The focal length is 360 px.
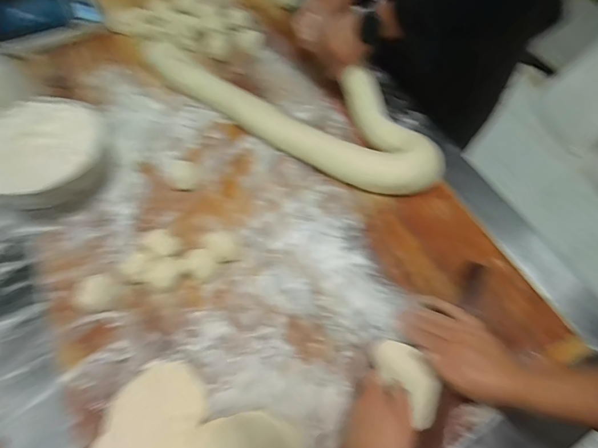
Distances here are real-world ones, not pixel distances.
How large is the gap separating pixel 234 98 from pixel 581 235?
70.13 inches

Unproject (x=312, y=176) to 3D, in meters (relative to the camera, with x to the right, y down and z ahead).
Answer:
(0.024, -0.083, 0.637)

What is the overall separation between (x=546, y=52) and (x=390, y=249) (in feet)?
6.54

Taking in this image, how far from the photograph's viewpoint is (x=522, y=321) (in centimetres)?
51.8

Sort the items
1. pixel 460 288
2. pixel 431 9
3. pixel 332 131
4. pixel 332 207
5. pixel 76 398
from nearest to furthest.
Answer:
pixel 76 398 < pixel 460 288 < pixel 332 207 < pixel 332 131 < pixel 431 9

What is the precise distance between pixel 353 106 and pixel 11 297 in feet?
2.07

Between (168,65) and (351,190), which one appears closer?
(351,190)

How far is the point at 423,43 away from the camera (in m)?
0.95

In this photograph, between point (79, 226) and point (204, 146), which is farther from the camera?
point (204, 146)

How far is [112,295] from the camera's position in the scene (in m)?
0.50

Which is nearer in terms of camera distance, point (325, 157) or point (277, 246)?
point (277, 246)

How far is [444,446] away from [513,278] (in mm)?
268

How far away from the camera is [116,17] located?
2.570 feet

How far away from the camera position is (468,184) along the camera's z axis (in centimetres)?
62.8

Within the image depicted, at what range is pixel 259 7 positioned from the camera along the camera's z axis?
87.7cm

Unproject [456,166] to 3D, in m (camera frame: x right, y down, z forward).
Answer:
(0.281, -0.103, 0.643)

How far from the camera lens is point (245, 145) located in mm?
664

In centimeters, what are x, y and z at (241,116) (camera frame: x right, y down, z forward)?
(-10.9, -20.2, 67.6)

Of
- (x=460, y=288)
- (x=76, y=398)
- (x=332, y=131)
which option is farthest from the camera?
(x=332, y=131)

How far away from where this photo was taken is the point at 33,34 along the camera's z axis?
2.461ft

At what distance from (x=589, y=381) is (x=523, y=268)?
8.95 inches

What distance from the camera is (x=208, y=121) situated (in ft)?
2.25

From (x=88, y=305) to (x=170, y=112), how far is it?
38.6cm
